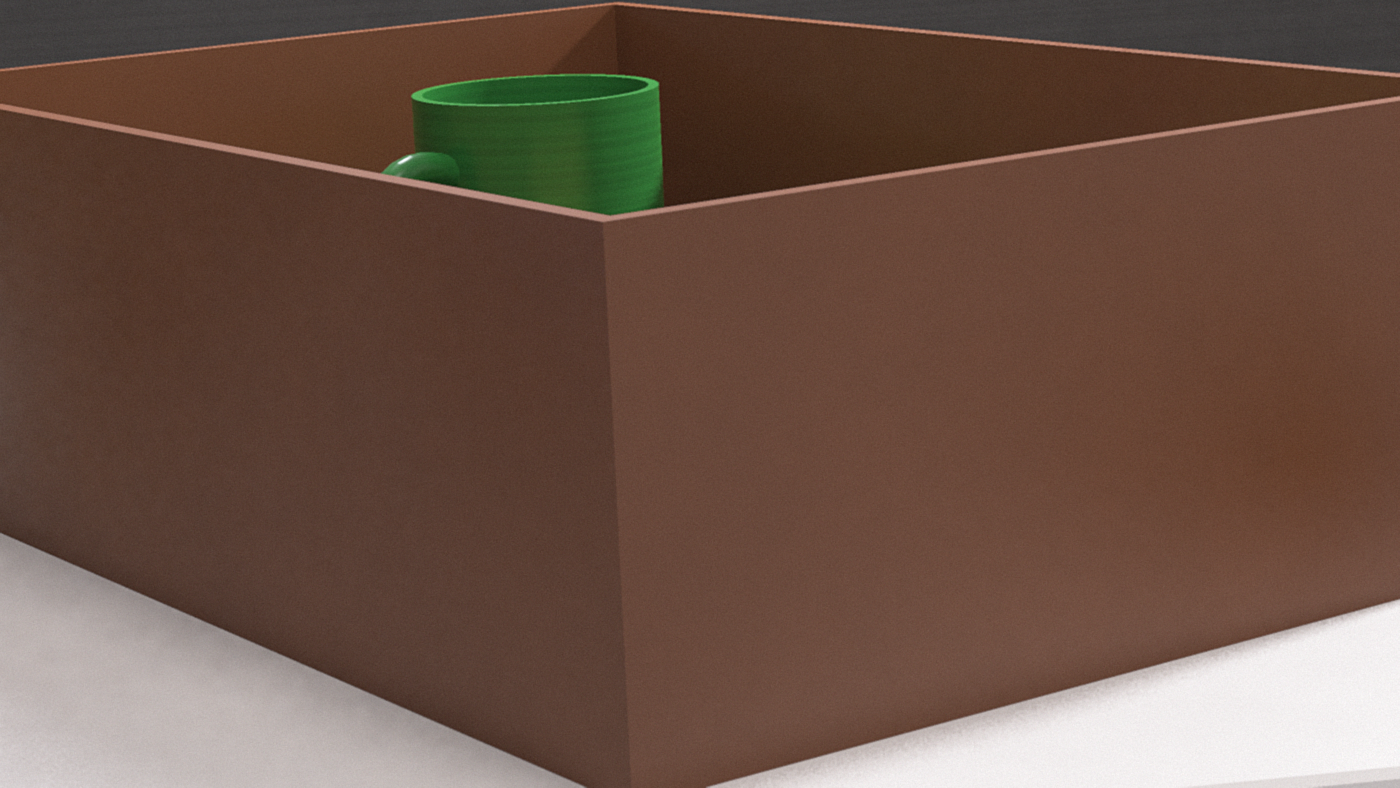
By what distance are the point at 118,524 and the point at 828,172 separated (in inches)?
10.36

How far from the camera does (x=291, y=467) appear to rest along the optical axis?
0.78 m

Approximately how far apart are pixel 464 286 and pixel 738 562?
0.269 ft

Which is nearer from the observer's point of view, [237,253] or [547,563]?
[547,563]

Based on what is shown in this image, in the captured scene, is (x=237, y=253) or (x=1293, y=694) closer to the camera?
(x=1293, y=694)

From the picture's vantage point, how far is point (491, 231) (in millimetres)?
688

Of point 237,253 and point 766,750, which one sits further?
point 237,253

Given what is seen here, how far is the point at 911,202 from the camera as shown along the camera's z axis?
697 millimetres

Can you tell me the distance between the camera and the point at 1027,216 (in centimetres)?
71.6

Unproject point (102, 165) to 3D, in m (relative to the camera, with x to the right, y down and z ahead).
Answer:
(-0.149, -0.057, 0.837)

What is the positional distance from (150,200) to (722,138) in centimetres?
28.1

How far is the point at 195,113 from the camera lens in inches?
39.94

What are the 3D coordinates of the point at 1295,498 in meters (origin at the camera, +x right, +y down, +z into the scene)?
(0.138, 0.024, 0.777)

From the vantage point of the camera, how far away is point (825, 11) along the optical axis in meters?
1.39

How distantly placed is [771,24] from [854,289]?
13.71 inches

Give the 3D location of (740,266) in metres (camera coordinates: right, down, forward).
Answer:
(0.008, -0.026, 0.674)

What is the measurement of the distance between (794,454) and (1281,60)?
0.79 meters

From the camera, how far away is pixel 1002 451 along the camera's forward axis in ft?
2.37

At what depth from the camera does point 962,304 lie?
709 mm

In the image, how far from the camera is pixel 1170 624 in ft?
2.49

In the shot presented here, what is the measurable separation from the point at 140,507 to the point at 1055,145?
0.27 metres
